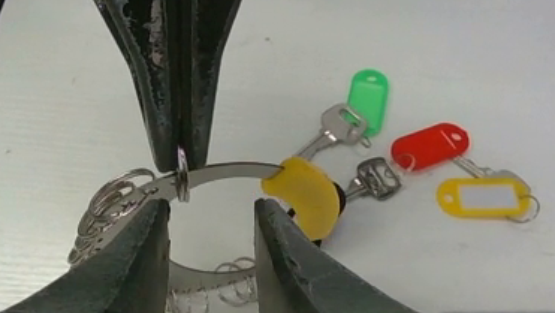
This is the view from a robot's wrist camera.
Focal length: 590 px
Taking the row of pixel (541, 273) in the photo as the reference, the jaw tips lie above it.
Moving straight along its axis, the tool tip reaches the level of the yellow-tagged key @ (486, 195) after 9.3 cm.
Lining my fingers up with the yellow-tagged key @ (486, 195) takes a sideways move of 14.5 cm right.
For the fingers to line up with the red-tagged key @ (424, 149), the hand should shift 11.6 cm right.
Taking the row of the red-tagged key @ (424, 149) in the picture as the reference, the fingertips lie below it.
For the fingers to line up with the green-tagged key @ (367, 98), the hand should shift 8.9 cm right.
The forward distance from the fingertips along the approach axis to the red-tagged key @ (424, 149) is 12.1 cm.
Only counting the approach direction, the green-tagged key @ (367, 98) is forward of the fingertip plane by 15.6 cm.
